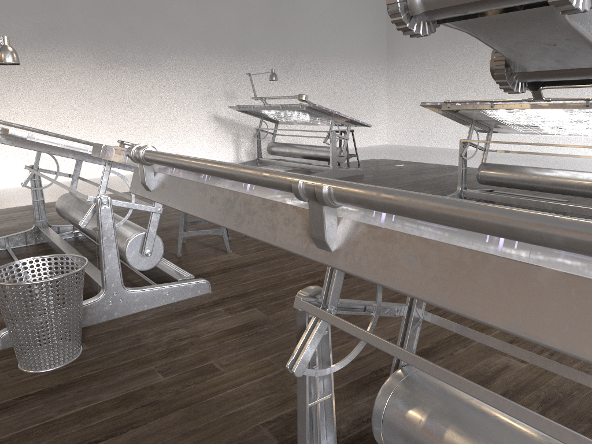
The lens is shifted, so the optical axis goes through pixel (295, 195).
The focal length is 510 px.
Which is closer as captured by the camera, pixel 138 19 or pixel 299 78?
pixel 138 19

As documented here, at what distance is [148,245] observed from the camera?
2.51m

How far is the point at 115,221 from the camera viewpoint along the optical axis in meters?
2.78

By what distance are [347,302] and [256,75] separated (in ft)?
25.4

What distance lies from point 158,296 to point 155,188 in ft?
6.39

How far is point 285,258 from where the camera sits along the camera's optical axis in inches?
127

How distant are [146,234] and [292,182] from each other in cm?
225

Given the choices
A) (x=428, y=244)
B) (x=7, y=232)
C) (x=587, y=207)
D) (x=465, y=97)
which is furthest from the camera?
(x=465, y=97)

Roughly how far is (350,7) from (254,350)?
855 centimetres

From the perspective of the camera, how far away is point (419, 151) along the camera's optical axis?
29.5ft

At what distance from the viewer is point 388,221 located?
353 millimetres

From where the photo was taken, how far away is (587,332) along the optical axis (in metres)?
0.25

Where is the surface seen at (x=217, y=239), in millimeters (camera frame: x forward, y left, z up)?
(3718, 573, -318)

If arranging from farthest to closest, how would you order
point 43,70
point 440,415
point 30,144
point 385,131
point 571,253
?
point 385,131
point 43,70
point 30,144
point 440,415
point 571,253

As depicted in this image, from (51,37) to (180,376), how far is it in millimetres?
6092

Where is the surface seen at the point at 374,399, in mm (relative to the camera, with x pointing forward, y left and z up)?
(1683, -258, -670)

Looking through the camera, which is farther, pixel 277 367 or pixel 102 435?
pixel 277 367

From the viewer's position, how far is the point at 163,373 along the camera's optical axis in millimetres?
1888

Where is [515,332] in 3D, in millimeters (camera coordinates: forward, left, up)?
(273, -117, -73)

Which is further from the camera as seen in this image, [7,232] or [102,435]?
[7,232]

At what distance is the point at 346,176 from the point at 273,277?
12.0 ft

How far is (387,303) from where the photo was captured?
118 centimetres

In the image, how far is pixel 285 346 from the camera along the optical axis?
2063 mm
